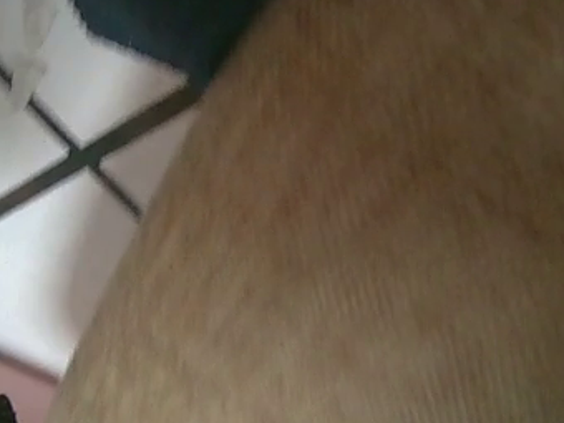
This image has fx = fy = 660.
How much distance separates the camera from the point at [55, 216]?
I'd say 13.0 centimeters.

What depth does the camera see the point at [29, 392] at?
Somewhere near 18.6 centimeters.

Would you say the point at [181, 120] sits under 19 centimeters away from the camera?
yep

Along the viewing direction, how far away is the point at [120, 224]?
Close to 12.3 centimeters.

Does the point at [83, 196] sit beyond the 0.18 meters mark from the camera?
nope

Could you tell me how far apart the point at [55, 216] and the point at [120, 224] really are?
I get 1.6 centimeters.

